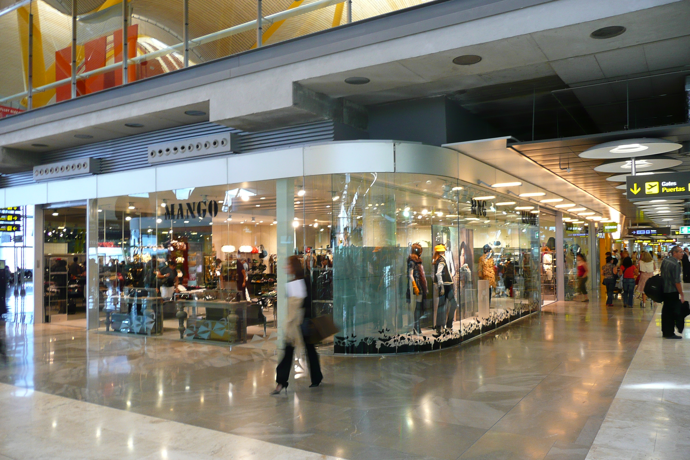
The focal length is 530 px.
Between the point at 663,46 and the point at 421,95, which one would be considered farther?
the point at 421,95

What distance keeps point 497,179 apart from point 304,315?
6.51 metres

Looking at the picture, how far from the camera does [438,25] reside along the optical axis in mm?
7117

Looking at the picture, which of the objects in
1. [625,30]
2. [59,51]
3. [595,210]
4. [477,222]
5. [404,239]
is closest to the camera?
[625,30]

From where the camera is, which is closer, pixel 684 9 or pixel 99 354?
pixel 684 9

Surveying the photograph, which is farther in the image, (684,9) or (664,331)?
(664,331)

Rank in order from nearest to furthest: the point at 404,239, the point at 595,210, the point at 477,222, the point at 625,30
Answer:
the point at 625,30, the point at 404,239, the point at 477,222, the point at 595,210

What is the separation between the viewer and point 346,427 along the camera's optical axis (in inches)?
201

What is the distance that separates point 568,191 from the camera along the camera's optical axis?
13836 millimetres

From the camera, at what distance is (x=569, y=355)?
860 centimetres

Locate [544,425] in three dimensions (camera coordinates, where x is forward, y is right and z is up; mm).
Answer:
(5105, 1934, -1898)

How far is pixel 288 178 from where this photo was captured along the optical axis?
935cm

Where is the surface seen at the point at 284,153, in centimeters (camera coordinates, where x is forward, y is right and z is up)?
(934, -107, 136)

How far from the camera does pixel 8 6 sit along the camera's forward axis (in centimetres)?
1365

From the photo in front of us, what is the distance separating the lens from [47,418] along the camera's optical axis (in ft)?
18.0

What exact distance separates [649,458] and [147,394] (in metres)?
5.35

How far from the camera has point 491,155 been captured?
31.7ft

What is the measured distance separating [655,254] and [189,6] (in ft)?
199

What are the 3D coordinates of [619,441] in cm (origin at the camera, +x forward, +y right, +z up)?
(459, 239, -185)

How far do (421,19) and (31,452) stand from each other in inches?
265

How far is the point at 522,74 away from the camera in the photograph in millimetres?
8492

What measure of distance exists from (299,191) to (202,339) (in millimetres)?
3713

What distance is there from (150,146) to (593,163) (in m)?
9.03
